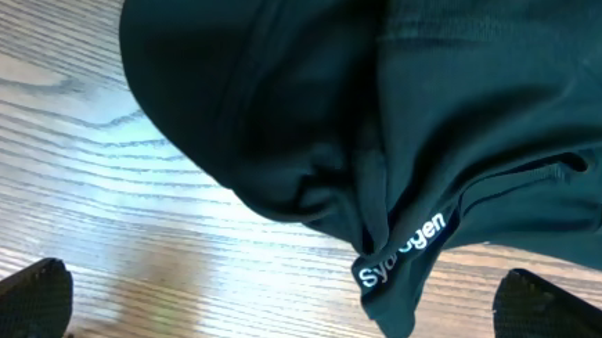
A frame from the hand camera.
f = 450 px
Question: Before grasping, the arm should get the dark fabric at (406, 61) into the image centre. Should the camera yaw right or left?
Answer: Right.

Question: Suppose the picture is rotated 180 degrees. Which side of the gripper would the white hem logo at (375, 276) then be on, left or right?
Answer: Left.

